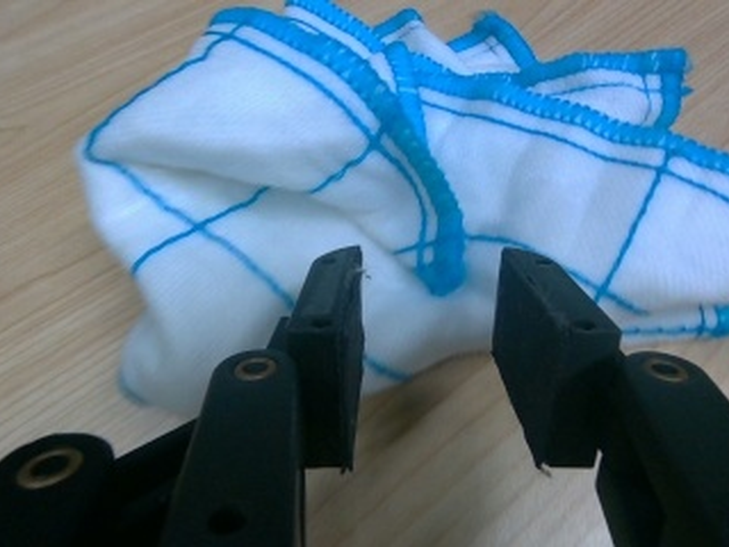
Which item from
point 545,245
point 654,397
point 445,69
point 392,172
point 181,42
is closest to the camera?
point 654,397

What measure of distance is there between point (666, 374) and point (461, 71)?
0.127 meters

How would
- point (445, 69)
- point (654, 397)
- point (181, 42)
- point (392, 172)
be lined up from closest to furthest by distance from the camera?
1. point (654, 397)
2. point (392, 172)
3. point (445, 69)
4. point (181, 42)

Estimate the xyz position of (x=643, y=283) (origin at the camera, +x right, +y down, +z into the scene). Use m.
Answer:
(0.063, 0.002, 0.109)

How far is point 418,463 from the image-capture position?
12.3 cm

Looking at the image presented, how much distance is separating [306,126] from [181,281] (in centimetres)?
4.7

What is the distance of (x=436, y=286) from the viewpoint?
0.116m

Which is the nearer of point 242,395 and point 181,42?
point 242,395

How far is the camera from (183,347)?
0.105 metres

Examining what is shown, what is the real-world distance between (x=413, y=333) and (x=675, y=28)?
7.00 inches

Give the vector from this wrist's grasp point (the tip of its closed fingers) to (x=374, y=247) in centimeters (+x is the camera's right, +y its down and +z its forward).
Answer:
(-1.2, -1.4, 0.9)

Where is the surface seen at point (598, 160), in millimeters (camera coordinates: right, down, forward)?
(57, -28, 118)

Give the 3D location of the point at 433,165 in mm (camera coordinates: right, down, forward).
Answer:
(18, -27, 124)

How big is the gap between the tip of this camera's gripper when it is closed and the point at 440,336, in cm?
0.8

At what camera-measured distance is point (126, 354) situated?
0.447 ft

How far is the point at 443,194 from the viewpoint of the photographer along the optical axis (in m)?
0.127

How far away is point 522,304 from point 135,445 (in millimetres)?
101

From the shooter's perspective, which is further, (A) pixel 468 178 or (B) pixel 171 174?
(A) pixel 468 178

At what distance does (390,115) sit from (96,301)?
0.328 feet

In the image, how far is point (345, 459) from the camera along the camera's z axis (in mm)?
81

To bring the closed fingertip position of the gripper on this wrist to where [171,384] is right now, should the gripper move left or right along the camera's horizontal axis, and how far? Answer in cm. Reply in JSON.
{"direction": "left", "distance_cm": 5.6}

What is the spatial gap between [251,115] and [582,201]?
0.071 metres

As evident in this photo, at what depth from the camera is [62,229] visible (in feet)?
0.521

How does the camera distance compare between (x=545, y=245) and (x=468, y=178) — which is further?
(x=468, y=178)

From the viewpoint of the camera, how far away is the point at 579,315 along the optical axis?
0.074 m

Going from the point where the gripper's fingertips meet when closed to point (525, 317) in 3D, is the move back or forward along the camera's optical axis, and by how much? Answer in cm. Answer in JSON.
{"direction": "back", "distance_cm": 2.8}

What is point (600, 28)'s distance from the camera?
0.193m
